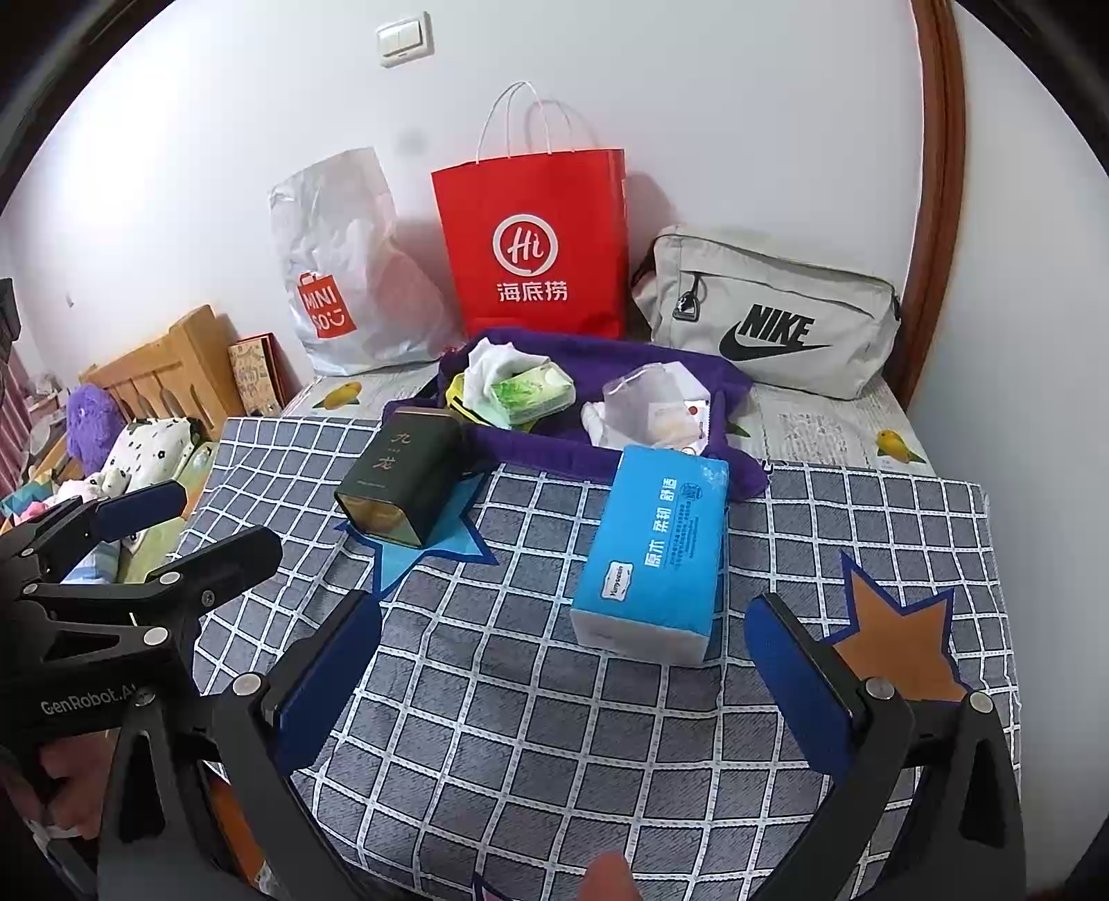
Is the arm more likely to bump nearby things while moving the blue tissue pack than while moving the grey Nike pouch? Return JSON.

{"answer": "no"}

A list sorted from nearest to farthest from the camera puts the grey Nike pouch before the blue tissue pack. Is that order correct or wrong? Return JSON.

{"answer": "wrong"}

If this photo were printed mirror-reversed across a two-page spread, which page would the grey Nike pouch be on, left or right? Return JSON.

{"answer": "left"}

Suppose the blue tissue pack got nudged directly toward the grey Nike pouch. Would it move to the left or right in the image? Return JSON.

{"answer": "right"}

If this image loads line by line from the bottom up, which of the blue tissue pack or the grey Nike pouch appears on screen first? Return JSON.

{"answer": "the blue tissue pack"}

